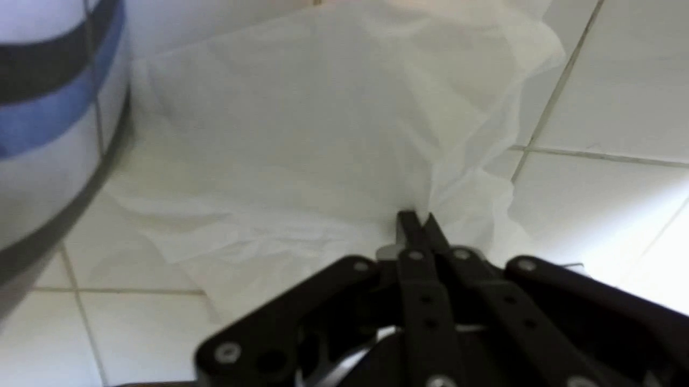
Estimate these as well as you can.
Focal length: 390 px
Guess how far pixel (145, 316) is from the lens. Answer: Roughly 23.6 cm from the viewpoint.
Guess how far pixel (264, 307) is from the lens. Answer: Roughly 10.1 cm from the viewpoint.
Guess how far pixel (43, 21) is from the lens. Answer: Roughly 9.3 cm from the viewpoint.
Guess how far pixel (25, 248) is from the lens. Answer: Roughly 10.4 cm from the viewpoint.
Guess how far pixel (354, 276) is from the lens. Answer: Roughly 11.4 cm from the viewpoint.
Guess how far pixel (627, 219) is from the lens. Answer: Roughly 23.1 cm from the viewpoint.
